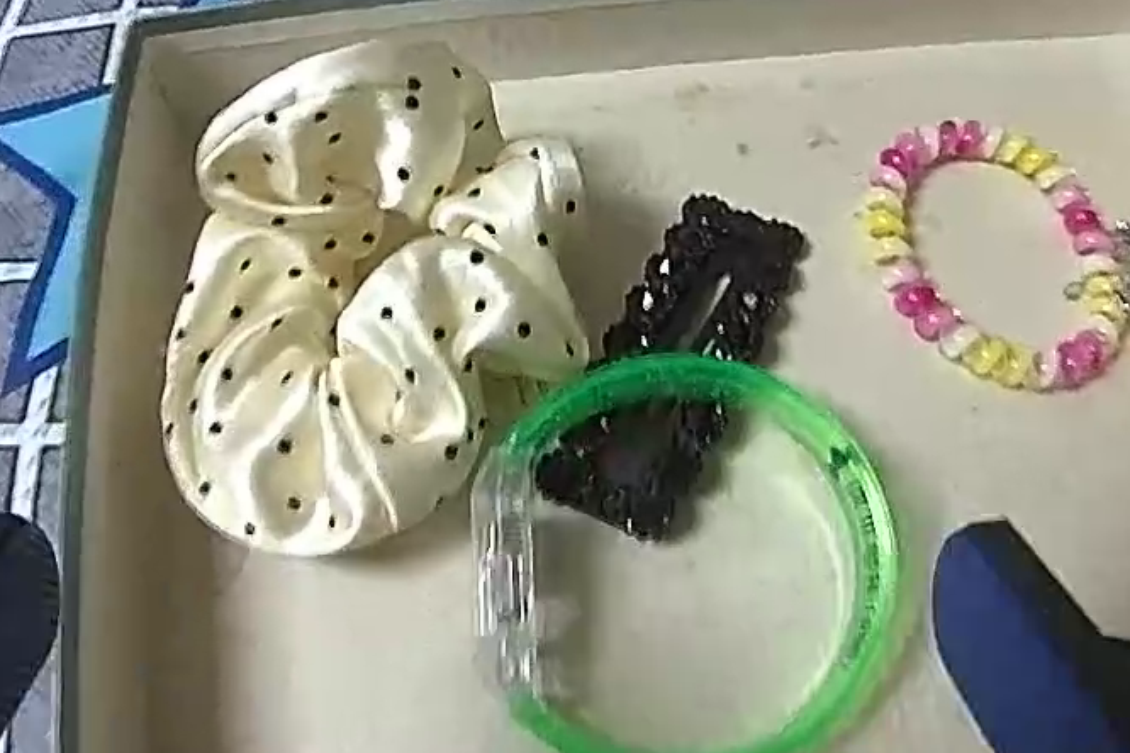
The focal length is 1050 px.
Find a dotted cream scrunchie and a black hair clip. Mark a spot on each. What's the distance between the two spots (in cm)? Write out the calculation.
Dotted cream scrunchie: at (370, 275), depth ≈ 20.2 cm
Black hair clip: at (718, 282), depth ≈ 21.3 cm
Difference across the image ≈ 7.0 cm
Depth difference = 21.3 − 20.2 = 1.1 cm
Total distance = √(difference across the image² + depth difference²) = √(7.0² + 1.1²) = 7.1 cm
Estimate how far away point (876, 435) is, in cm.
19.7
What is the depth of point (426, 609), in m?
0.18
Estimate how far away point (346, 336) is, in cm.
18.5
